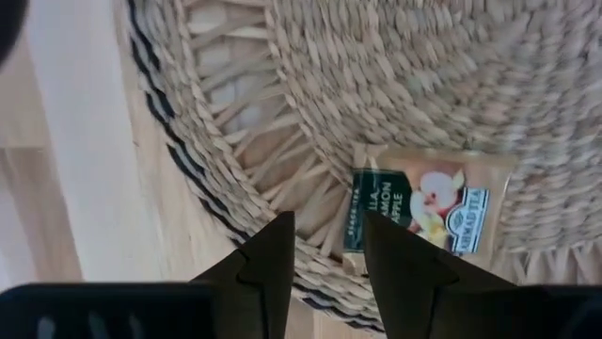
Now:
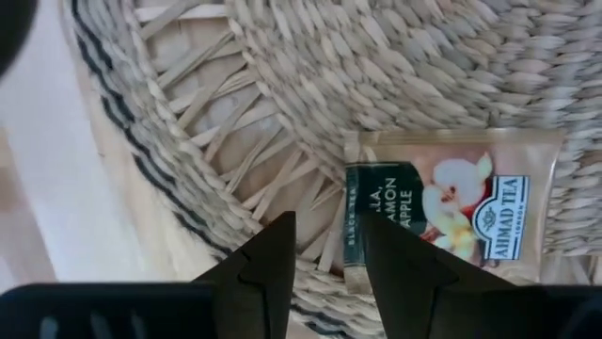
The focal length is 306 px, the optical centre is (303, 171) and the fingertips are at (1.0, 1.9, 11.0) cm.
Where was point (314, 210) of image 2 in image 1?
[323, 204]
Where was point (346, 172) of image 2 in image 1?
[353, 176]
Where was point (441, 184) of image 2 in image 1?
[425, 190]
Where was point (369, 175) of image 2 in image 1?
[370, 179]
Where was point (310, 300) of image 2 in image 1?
[310, 280]
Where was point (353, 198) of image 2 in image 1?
[356, 196]
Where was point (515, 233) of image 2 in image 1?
[476, 232]
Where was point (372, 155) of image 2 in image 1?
[374, 164]
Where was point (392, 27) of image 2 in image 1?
[399, 65]
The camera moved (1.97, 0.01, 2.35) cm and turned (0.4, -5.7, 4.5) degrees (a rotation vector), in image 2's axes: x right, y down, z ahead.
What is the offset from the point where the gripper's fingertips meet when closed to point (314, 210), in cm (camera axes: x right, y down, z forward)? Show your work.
Same point in image 1: (323, 204)
Lens distortion: small
Without the rotation = (323, 204) rotated by (-0.4, 5.7, -4.5) degrees = (357, 204)
Parallax in x = 357 - 314 = 43 px
Pixels from centre = 357 - 303 = 54 px
Depth = (focal length * move right - pixels from centre * move ahead) / parallax = (306 * 1.97 - 54 * 2.35) / 43 = (602.82 - 126.9) / 43 = 475.92 / 43 = 11.1 cm
Right of the camera = (x - centre x) * depth / focal length = (314 - 303) * 11.1 / 306 = 0.4 cm
Down from the camera = (y - centre y) * depth / focal length = (210 - 171) * 11.1 / 306 = 1.4 cm
From the fingertips = (right, down, depth) - fingertips = (0.4, 1.4, 11.1) - (1.0, 1.9, 11.0) = (-0.6, -0.5, 0.1) cm
Between the fingers? yes
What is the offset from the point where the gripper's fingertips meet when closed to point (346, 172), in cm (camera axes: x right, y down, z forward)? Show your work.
Same point in image 1: (353, 176)
Lens distortion: small
Without the rotation = (353, 176) rotated by (-0.4, 5.7, -4.5) degrees = (385, 173)
Parallax in x = 385 - 346 = 39 px
Pixels from centre = 385 - 303 = 82 px
Depth = (focal length * move right - pixels from centre * move ahead) / parallax = (306 * 1.97 - 82 * 2.35) / 39 = (602.82 - 192.7) / 39 = 410.12 / 39 = 10.5 cm
Right of the camera = (x - centre x) * depth / focal length = (346 - 303) * 10.5 / 306 = 1.5 cm
Down from the camera = (y - centre y) * depth / focal length = (172 - 171) * 10.5 / 306 = 0.0 cm
From the fingertips = (right, down, depth) - fingertips = (1.5, 0.0, 10.5) - (1.0, 1.9, 11.0) = (0.5, -1.9, -0.5) cm
Between the fingers? no
